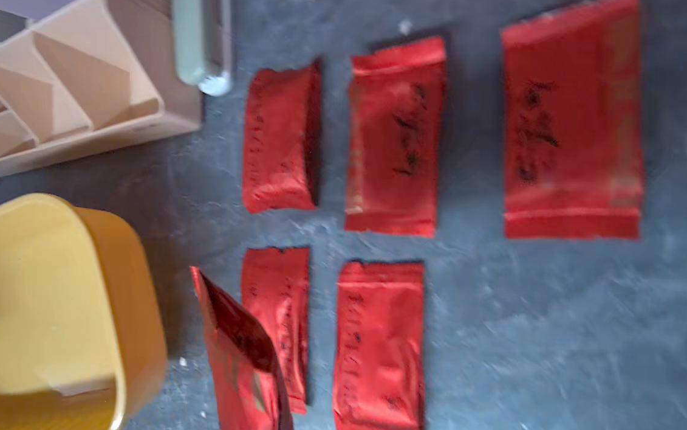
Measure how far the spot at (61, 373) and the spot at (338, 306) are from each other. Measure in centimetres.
Around 25.2 centimetres, point to point.
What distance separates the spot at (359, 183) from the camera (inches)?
The camera is 10.4 inches from the spot at (359, 183).
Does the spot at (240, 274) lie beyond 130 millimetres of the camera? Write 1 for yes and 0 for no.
1
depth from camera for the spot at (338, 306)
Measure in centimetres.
About 26.9 centimetres.
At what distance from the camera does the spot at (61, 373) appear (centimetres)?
Depth: 30.9 centimetres.
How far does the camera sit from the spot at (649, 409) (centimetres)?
21.3 centimetres, roughly.
